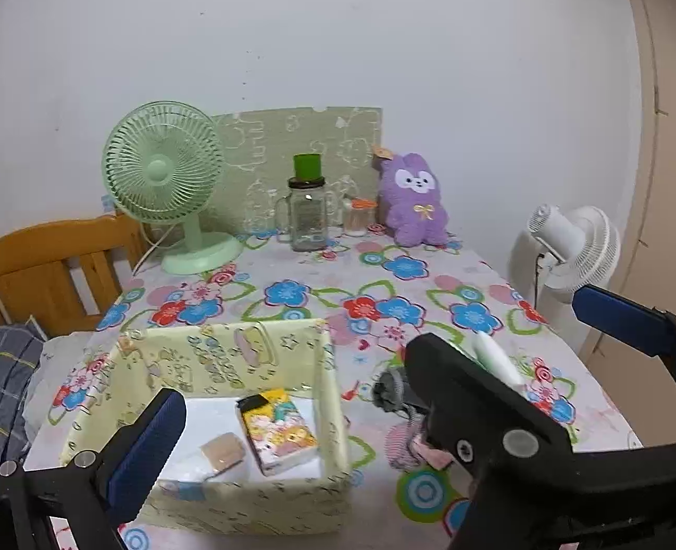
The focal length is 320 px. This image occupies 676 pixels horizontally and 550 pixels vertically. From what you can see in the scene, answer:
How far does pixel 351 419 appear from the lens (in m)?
0.29

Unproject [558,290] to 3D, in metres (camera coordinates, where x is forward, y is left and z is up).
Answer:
(0.716, -0.596, -0.028)

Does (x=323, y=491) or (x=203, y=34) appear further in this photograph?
(x=203, y=34)

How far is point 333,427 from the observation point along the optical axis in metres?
0.18

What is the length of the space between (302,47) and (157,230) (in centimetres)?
55.0

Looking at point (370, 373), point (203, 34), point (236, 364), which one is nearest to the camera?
point (236, 364)

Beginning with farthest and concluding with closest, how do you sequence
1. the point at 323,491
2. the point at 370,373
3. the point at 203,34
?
the point at 203,34, the point at 370,373, the point at 323,491

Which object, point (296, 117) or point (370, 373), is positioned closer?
point (370, 373)

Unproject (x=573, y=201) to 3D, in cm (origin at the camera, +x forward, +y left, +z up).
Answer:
(85.0, -79.9, 26.4)

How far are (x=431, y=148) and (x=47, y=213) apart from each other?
1020 millimetres

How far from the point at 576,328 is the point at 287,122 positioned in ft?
4.65

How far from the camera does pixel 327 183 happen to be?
72.6cm

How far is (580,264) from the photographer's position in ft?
2.17

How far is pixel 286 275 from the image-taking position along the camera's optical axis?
549mm

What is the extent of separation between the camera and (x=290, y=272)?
1.844 feet

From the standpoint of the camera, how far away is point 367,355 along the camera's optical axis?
1.225 ft

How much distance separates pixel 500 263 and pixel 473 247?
0.13 metres

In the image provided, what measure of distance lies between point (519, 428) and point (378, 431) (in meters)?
0.26

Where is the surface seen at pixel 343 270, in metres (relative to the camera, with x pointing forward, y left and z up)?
(0.564, -0.011, 0.008)

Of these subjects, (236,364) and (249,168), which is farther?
(249,168)

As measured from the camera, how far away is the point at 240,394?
0.29m

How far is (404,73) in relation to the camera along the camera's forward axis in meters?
0.62

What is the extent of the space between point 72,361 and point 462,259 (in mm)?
784
